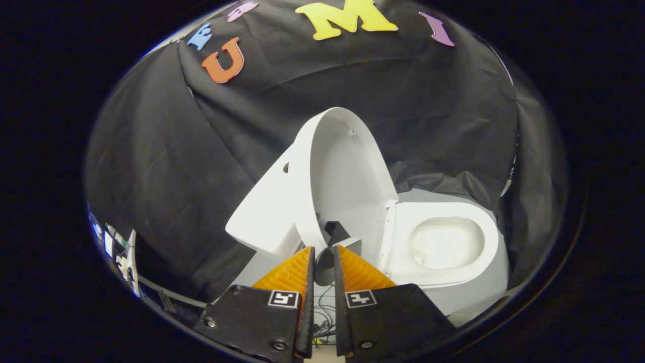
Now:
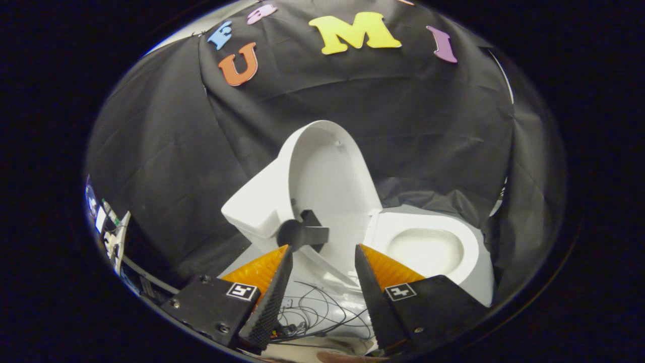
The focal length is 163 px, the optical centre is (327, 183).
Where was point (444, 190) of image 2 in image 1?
[454, 172]
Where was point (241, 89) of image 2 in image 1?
[229, 85]
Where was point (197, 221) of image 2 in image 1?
[204, 229]
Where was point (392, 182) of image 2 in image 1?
[400, 166]
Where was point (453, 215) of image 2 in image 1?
[465, 197]
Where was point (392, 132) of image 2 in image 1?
[397, 116]
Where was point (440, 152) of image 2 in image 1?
[447, 134]
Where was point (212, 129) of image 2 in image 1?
[205, 130]
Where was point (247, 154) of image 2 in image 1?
[245, 152]
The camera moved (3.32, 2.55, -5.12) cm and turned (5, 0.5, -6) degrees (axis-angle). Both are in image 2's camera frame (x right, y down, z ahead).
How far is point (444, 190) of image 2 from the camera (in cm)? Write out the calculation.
Match in image 1: (454, 172)
Lens distortion: too large to triangulate
Depth by eye ≈ 89.1 cm
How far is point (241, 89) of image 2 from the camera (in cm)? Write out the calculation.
Match in image 1: (229, 85)
Lens distortion: too large to triangulate
Depth by eye ≈ 68.0 cm
